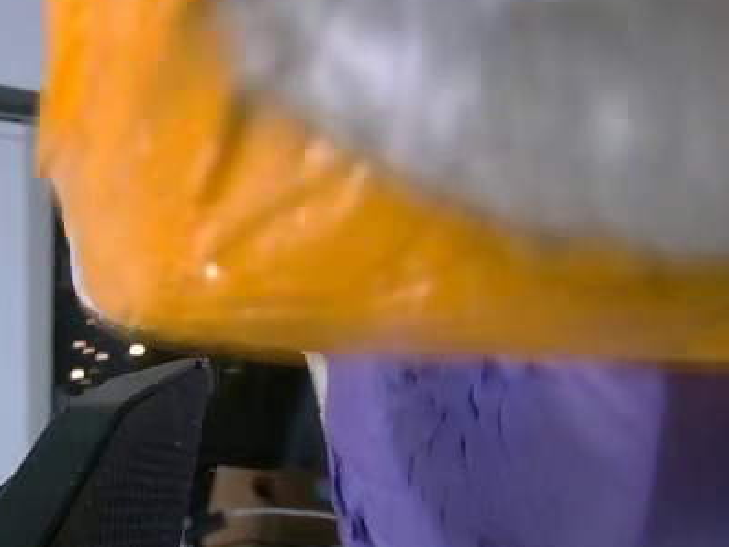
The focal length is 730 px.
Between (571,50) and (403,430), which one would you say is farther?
(403,430)

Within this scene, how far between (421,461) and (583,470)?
0.026 meters

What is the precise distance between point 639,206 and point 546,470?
0.109 feet

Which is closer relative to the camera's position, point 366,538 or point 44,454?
point 44,454

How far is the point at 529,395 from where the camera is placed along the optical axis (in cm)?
7.5

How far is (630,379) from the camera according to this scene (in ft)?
0.218

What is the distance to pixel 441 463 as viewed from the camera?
3.56 inches

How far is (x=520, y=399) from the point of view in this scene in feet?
0.251

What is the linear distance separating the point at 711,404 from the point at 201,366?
67 millimetres

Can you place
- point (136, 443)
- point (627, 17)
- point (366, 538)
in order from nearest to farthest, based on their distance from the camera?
point (627, 17) → point (136, 443) → point (366, 538)

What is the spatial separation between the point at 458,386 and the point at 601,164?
0.038 m

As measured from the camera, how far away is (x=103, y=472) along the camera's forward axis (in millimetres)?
69

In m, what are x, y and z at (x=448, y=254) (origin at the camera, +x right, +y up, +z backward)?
(0.007, 0.002, -0.060)

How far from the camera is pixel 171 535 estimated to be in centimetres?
8.6

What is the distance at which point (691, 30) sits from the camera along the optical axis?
2.07 inches

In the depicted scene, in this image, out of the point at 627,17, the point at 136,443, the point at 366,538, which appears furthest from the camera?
the point at 366,538

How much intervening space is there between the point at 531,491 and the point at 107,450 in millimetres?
45

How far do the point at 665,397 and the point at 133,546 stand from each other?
55mm

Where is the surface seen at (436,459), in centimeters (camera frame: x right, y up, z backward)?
(0.9, -2.4, -9.1)

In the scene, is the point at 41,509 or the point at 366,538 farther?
the point at 366,538

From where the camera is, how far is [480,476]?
0.278 feet

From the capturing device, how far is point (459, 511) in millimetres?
89

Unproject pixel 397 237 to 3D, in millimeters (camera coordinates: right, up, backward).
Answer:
(3, 3, -63)
